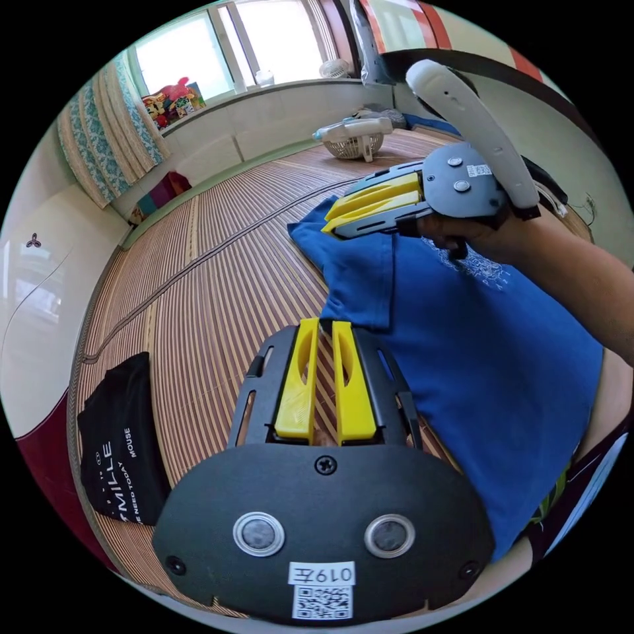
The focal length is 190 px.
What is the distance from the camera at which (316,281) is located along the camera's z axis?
31.1cm

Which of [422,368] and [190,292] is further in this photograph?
[190,292]

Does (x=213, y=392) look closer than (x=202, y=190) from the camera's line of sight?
Yes

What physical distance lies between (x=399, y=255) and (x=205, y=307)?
38.7 cm

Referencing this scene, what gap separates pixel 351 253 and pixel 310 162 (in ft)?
2.776

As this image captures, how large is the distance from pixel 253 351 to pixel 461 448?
0.311m

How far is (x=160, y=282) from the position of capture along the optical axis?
1.470ft

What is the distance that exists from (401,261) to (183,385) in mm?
436

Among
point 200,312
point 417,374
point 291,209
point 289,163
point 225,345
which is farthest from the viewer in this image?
point 289,163

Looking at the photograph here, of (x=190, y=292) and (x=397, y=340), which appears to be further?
(x=190, y=292)

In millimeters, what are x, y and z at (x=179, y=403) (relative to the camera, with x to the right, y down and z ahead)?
(-239, 139, 247)

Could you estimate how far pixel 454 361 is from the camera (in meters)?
0.201

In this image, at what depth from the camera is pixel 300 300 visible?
0.971ft

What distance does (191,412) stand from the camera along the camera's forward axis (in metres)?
0.236

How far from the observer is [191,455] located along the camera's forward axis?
20.1 cm

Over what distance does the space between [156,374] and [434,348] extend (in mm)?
504

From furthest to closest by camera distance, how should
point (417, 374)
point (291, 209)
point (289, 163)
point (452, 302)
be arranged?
point (289, 163)
point (291, 209)
point (452, 302)
point (417, 374)

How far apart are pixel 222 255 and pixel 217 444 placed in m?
0.419

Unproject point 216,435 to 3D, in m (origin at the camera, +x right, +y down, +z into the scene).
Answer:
(-0.146, 0.162, 0.213)

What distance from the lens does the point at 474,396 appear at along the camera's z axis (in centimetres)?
17.5

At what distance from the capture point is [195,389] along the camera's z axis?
0.833 ft

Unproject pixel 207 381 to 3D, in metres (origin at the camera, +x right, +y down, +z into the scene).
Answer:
(-0.178, 0.094, 0.257)

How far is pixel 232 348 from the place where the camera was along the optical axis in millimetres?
280
